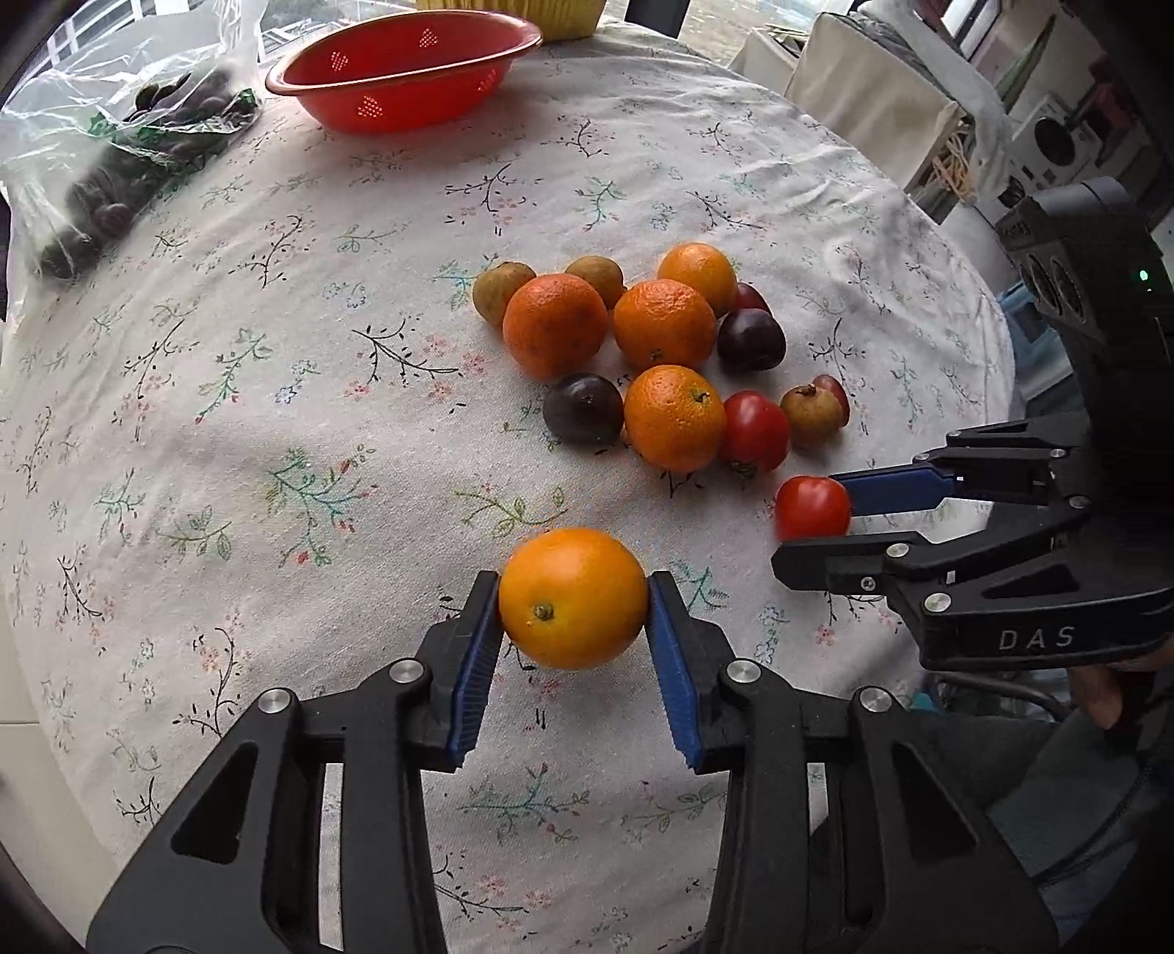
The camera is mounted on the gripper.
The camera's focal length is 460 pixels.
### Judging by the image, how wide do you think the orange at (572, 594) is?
0.037 m

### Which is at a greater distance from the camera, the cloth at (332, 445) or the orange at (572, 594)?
The cloth

